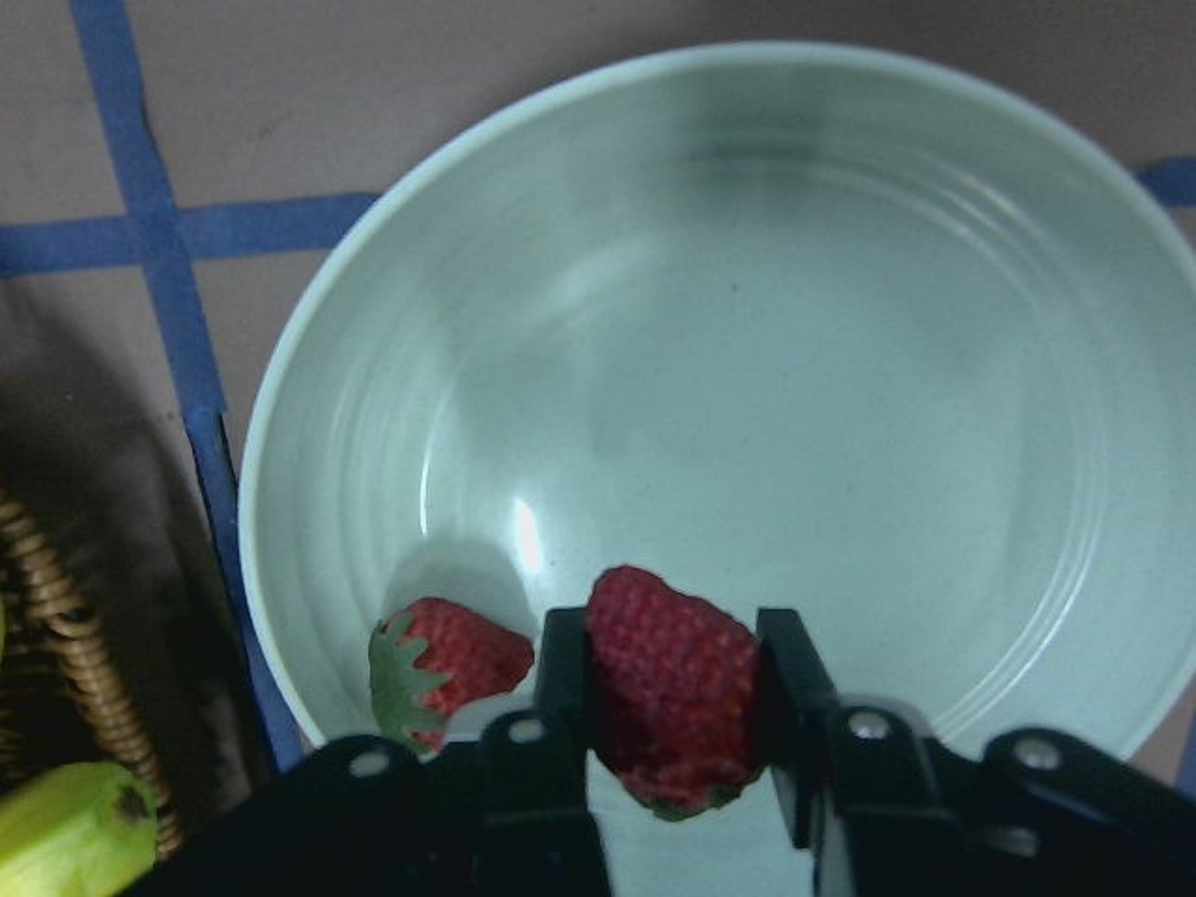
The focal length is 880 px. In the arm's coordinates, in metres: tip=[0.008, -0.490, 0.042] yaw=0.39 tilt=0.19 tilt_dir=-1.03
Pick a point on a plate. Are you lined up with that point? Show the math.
Plate: at (808, 327)
Spot straight below the gripper: (676, 657)
Offset right in the image ≈ 0.029 m
Offset up in the image ≈ 0.051 m
Image right, in the arm's axes = (cos(yaw), sin(yaw)) = (cos(0.39), sin(0.39)) = (0.925, 0.380)
Image up, in the arm's axes = (-sin(yaw), cos(yaw)) = (-0.380, 0.925)
Move = offset right × image right + offset up × image up = 0.029 × (0.925, 0.380) + 0.051 × (-0.380, 0.925) = (0.007, 0.058) m
Goal = tip + move = (0.008, -0.490) + (0.007, 0.058) = (0.015, -0.432) m
Distance to move = √(0.007² + 0.058²) = 0.058 m
Lined up (within 0.02 m)? 0.058 ≥ 0.02, so no
